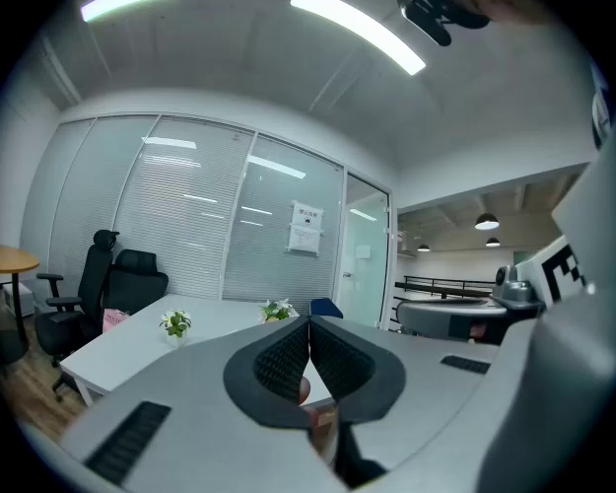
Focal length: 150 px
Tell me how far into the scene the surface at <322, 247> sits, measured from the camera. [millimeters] 1546mm
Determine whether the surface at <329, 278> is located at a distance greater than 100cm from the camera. yes
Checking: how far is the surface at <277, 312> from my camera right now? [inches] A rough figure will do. 26in
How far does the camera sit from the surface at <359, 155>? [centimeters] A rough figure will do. 190cm
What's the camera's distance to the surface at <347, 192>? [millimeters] 1885mm
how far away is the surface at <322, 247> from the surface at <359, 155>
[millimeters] 1517mm
